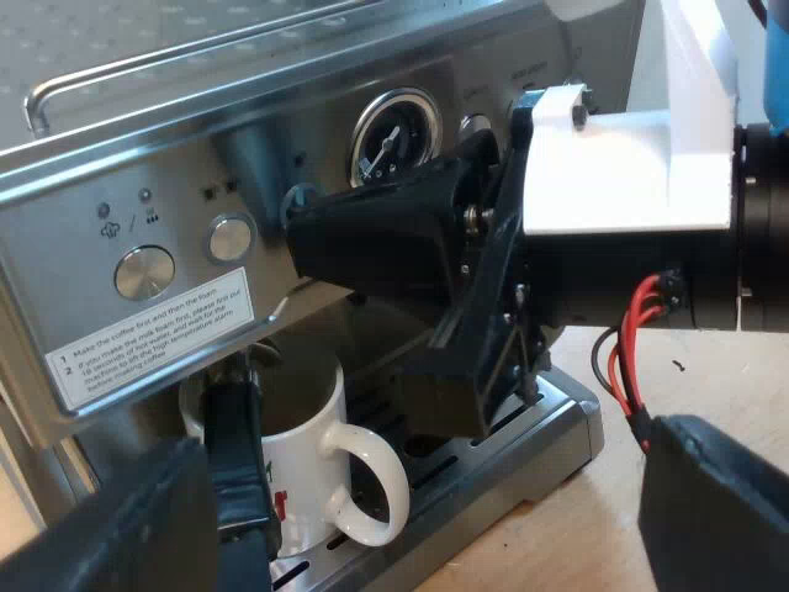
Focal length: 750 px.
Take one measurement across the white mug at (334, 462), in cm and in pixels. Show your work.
Actual span ≈ 10.0 cm
Edges: (316, 348), (346, 533)
Apparent span = sqrt((346 - 316)^2 + (533 - 348)^2) = 187 px
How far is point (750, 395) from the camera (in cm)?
57.6
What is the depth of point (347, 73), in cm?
25.0
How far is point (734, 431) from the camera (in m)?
0.548
